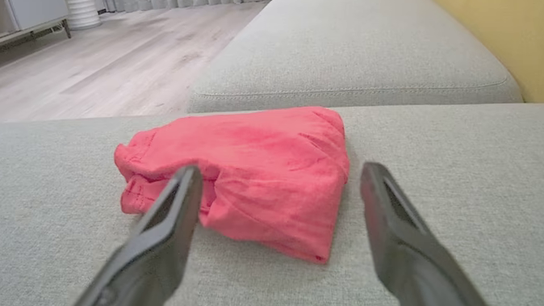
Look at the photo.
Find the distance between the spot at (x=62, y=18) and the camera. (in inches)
I'd say 112.2 inches.
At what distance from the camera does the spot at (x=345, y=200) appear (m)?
It's about 0.291 meters away.
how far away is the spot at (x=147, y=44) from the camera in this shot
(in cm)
It's roughly 252.6 centimeters from the lens.
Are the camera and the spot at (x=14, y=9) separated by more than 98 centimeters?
Yes.
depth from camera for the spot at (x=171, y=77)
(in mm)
Depth: 1889 millimeters.
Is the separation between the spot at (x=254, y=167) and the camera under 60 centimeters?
Yes.
